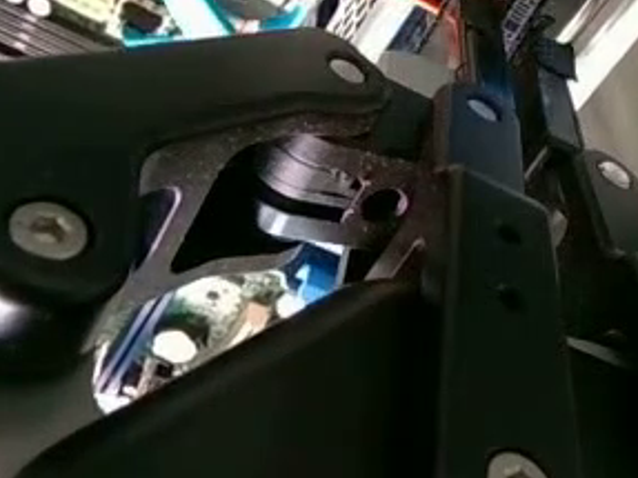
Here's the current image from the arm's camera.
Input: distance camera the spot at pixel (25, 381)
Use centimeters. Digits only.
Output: 7.5
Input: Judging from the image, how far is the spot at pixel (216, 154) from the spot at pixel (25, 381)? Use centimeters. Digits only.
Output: 3.1
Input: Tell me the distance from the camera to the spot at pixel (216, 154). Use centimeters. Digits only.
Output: 9.6
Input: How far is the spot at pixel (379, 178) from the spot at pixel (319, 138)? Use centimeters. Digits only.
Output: 1.1
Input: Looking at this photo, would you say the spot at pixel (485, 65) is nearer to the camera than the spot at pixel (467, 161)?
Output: No
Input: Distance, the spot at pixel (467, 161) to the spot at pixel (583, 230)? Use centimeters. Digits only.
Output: 2.0
